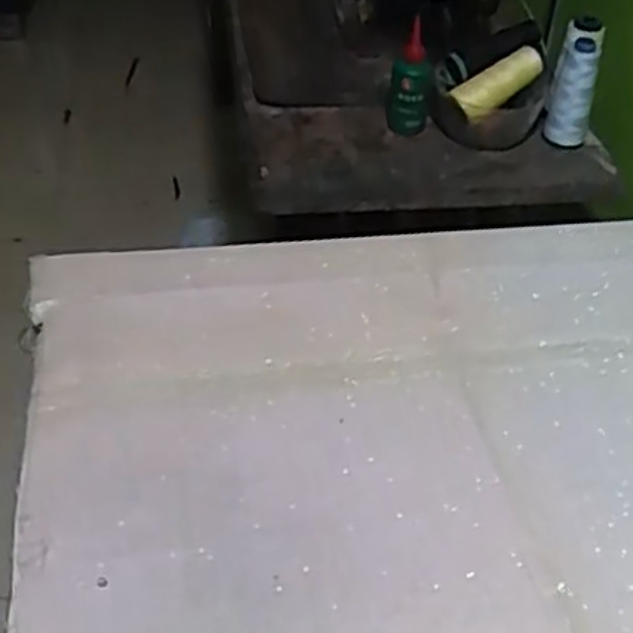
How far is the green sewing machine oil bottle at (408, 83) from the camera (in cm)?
92.2
